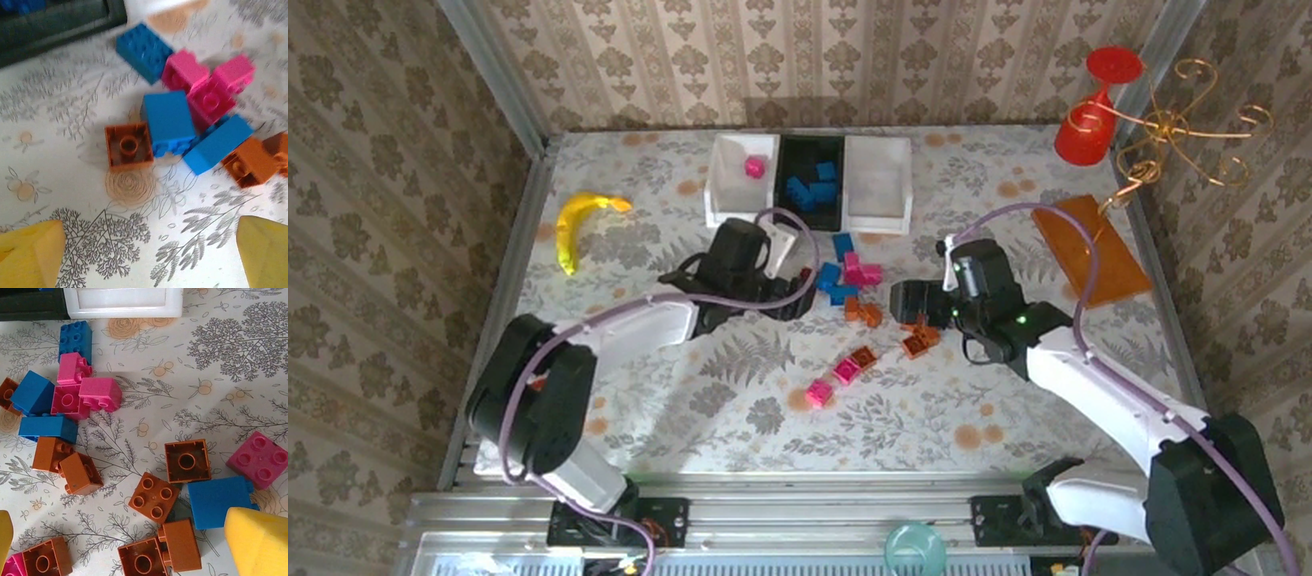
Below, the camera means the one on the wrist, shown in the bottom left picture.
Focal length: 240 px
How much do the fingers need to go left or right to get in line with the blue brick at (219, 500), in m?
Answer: right: 0.070
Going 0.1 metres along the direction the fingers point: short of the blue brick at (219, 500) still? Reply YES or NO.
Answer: NO
